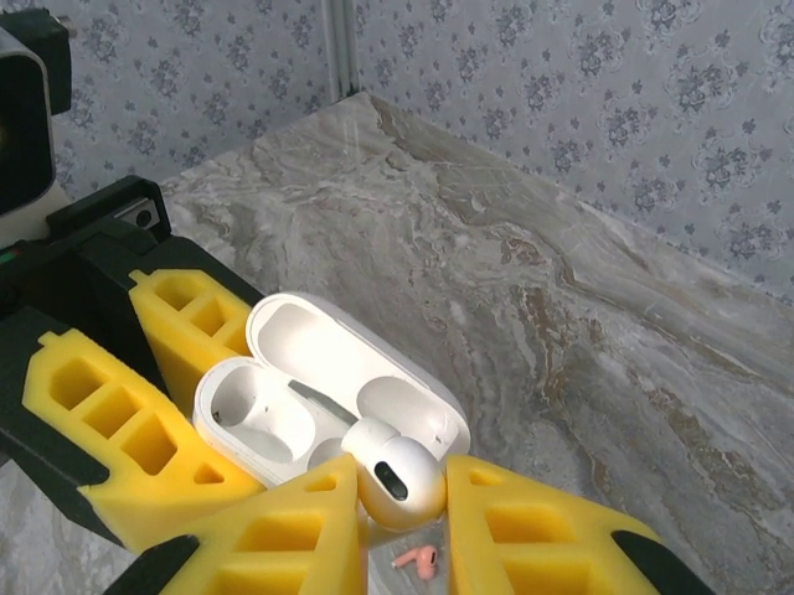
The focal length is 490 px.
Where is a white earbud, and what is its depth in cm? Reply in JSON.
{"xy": [401, 477], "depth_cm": 8.3}
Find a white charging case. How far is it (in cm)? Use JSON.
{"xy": [252, 418], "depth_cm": 11.5}
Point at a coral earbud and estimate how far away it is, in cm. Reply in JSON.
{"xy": [426, 557], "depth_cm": 33.9}
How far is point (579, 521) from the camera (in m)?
0.07
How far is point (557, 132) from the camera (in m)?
0.62
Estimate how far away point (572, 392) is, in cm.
43.9
